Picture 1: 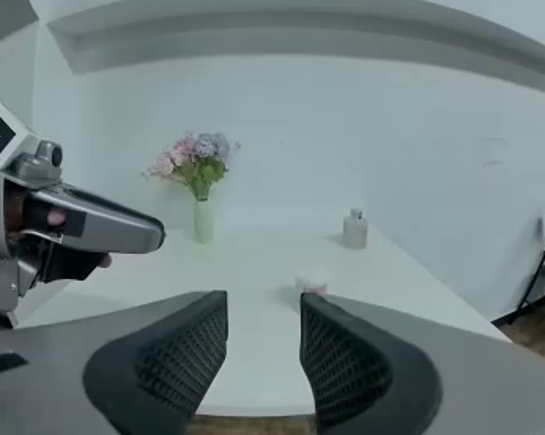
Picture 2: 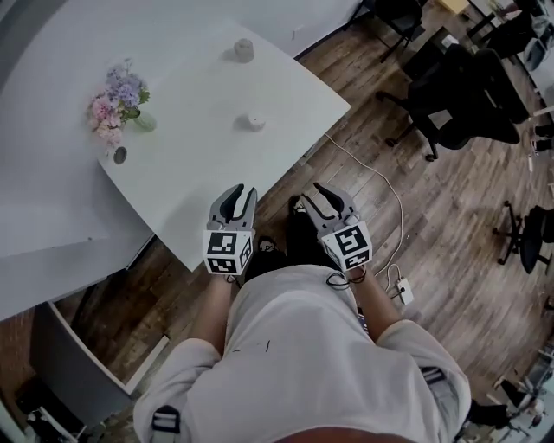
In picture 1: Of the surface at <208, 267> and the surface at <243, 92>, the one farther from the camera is the surface at <243, 92>.
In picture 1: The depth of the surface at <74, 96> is sixty-four centimetres.
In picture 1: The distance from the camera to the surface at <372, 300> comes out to forty-four centimetres.
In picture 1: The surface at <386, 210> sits eighty-three centimetres from the camera.
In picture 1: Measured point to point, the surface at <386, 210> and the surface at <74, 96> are one hundred twenty-two centimetres apart.
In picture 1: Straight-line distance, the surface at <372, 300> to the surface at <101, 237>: forty-five centimetres.
